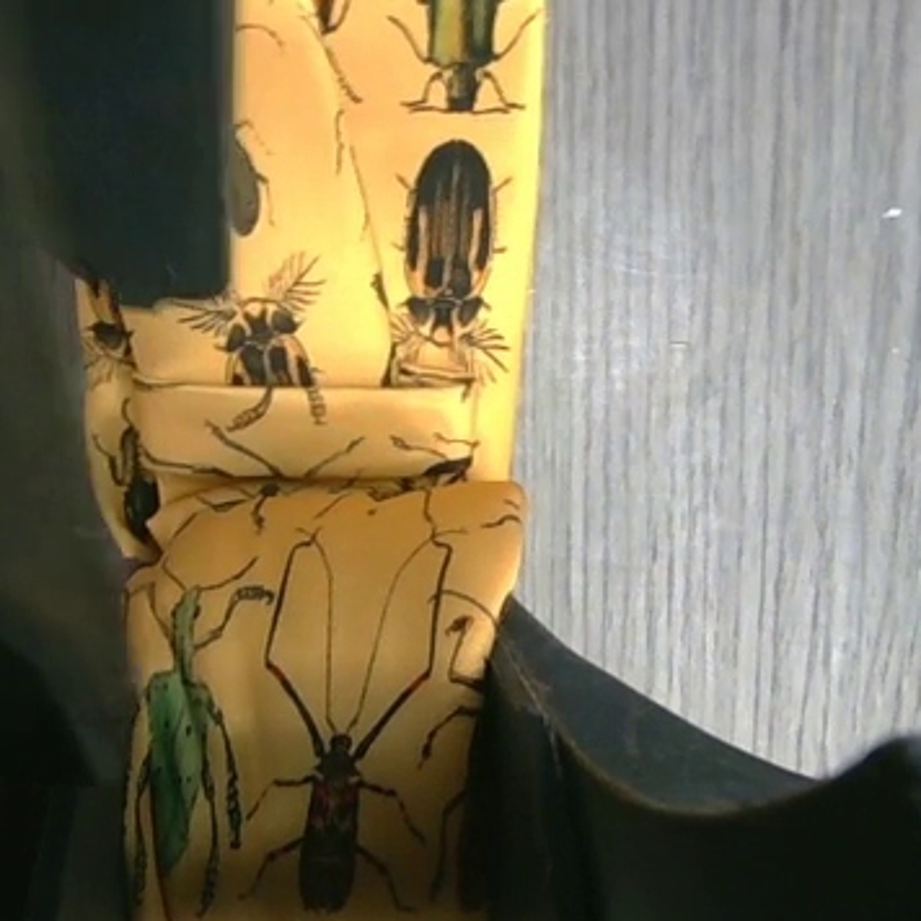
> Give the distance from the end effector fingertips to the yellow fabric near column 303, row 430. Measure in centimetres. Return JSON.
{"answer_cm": 3.3}
